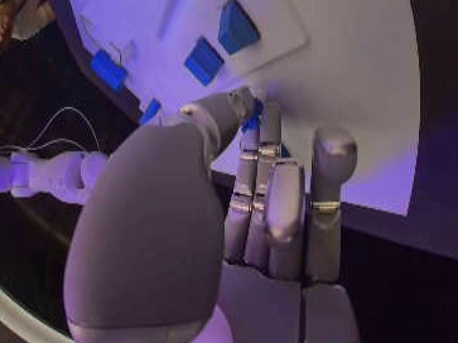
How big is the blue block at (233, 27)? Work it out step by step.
Real size ≈ 2.0 cm
Opposite edges: (222, 10), (246, 46)
Size in the image = √((246 - 222)² + (46 - 10)²) = 43 px
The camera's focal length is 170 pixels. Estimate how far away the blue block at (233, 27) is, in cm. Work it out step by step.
Distance from the camera = focal length × real size / size in the image = 170 × 2.0 / 43 = 7.9 cm
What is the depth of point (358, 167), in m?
0.109
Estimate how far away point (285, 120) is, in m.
0.129
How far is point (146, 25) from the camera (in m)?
0.124
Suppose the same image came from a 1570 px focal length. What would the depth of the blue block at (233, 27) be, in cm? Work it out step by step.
Distance from the camera = focal length × real size / size in the image = 1570 × 2.0 / 43 = 73.0 cm
